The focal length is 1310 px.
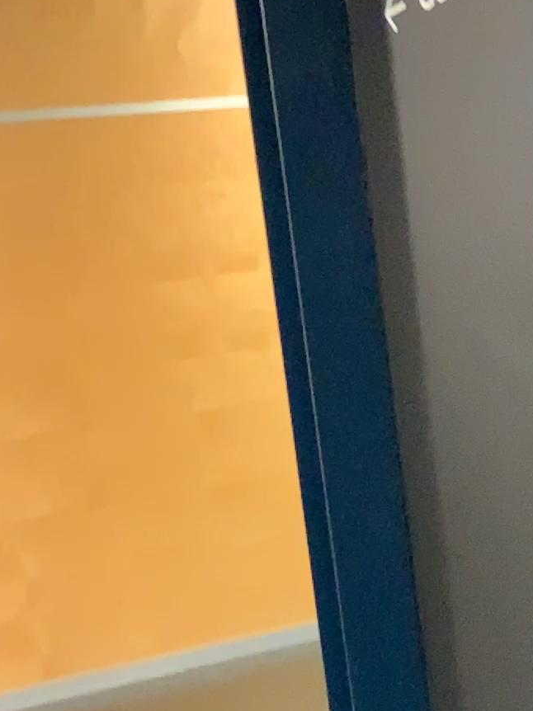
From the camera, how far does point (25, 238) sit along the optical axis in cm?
477

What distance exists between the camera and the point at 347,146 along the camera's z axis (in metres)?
2.49

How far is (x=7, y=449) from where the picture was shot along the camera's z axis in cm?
476

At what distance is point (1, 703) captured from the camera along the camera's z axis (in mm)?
4666

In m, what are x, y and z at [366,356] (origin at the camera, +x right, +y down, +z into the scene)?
(0.20, 0.00, 2.56)

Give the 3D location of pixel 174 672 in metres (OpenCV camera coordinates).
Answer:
(-0.34, 1.18, 4.82)

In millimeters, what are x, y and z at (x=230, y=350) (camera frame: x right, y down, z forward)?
(-134, -15, 5024)

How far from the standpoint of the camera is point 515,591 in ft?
7.00

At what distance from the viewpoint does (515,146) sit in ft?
6.46

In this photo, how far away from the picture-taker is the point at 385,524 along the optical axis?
256 cm

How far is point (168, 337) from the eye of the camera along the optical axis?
4945mm

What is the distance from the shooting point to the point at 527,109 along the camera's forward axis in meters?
1.90
